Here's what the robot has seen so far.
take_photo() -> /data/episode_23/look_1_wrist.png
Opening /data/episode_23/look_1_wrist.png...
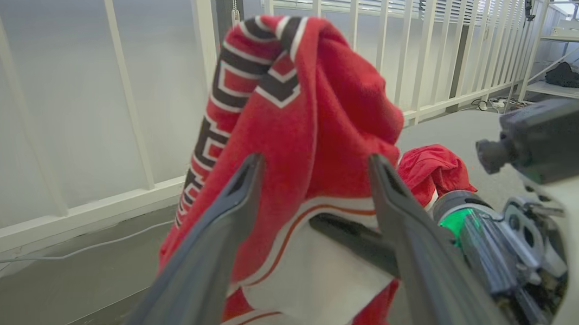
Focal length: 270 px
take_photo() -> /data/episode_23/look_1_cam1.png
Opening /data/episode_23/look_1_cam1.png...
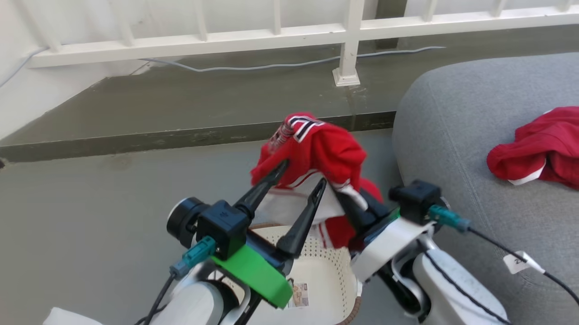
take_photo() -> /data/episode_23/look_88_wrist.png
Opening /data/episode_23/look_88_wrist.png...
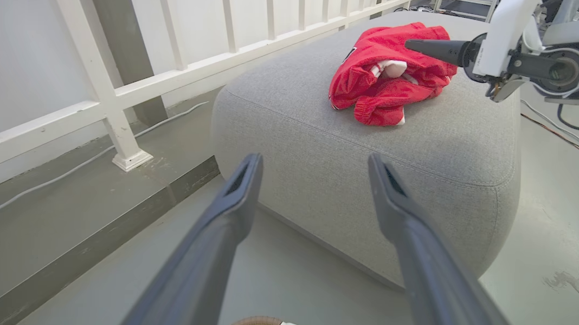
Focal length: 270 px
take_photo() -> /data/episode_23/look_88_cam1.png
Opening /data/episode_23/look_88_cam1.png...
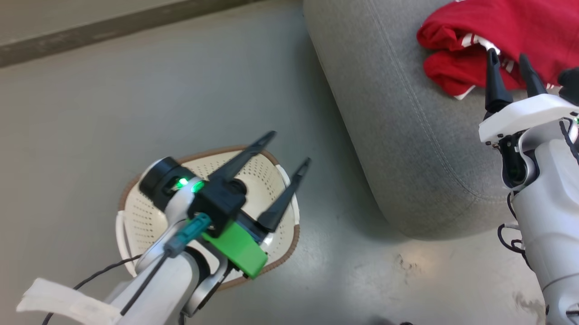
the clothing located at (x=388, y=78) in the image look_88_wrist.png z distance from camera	0.36 m
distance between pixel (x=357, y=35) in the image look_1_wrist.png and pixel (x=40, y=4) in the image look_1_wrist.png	1.20 m
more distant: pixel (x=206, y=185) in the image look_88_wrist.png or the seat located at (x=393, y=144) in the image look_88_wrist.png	Pixel (x=206, y=185) in the image look_88_wrist.png
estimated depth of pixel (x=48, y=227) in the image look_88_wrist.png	0.55 m
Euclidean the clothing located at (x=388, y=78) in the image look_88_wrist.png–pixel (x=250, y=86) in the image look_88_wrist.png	0.25 m
